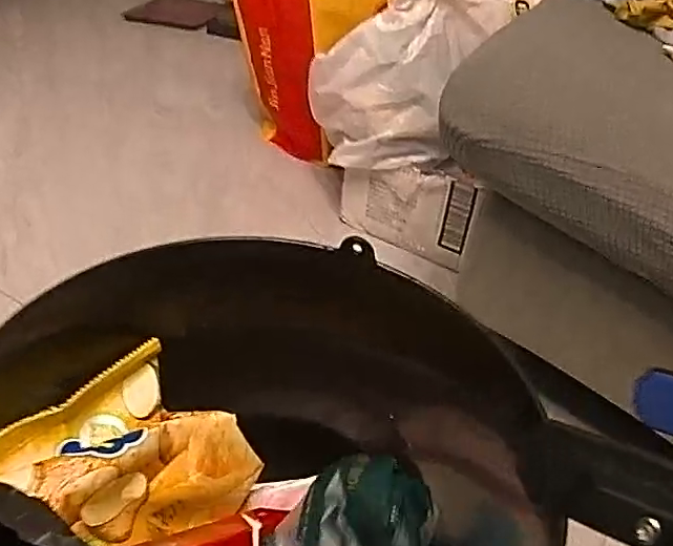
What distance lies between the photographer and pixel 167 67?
4.912ft

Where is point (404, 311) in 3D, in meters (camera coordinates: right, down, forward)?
(0.030, 0.015, 0.278)

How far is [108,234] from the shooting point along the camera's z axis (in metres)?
0.950

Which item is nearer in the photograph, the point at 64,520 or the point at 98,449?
the point at 64,520

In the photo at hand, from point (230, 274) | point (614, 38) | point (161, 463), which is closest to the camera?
point (161, 463)

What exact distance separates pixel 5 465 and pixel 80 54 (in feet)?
5.196

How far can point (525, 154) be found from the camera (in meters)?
0.563

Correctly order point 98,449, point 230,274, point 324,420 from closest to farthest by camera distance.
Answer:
point 98,449, point 230,274, point 324,420

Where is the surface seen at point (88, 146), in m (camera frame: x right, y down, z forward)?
(-0.457, -0.254, 1.160)

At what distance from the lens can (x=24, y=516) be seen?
0.191 meters

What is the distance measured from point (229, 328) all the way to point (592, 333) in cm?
51.0

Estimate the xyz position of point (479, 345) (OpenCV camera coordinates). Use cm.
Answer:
(5.9, 2.7, 25.7)

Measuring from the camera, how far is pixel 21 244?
0.909 metres

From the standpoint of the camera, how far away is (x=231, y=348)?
29.9 centimetres

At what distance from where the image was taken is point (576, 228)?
575 mm

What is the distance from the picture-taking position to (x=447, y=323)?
0.267 metres

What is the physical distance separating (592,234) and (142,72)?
120.7 centimetres

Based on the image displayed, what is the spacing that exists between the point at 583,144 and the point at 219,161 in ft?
2.473

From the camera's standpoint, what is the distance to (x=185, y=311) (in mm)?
285

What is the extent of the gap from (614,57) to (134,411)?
737 millimetres

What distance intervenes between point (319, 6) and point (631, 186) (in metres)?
0.686

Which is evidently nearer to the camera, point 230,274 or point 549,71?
point 230,274

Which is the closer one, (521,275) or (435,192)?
(521,275)
